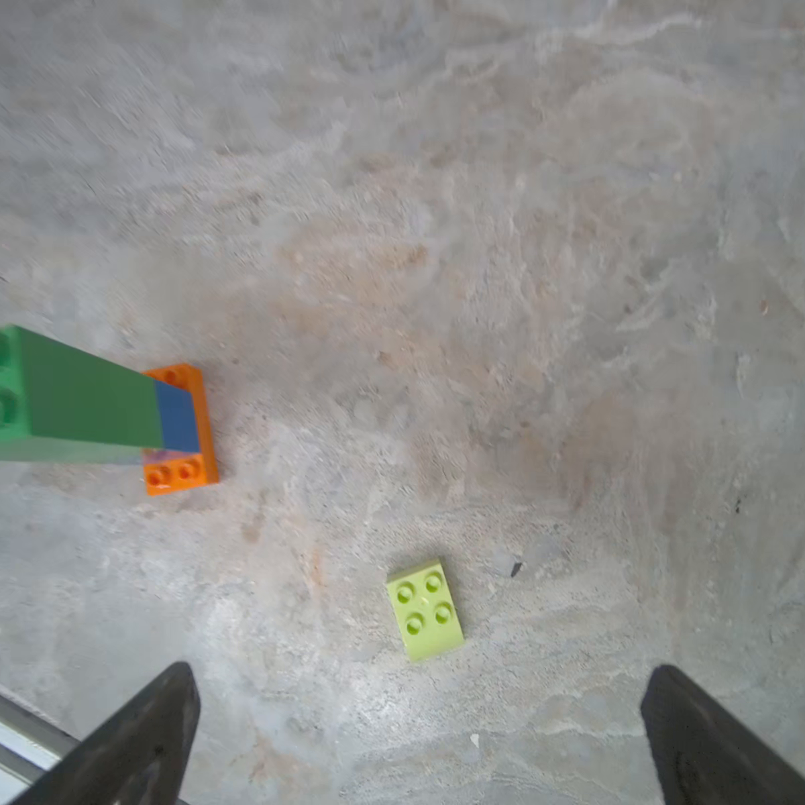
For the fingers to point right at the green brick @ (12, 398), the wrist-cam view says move up.
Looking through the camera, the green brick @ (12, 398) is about 13.1 centimeters away.
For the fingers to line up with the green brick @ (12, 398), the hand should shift 12.1 centimeters left.
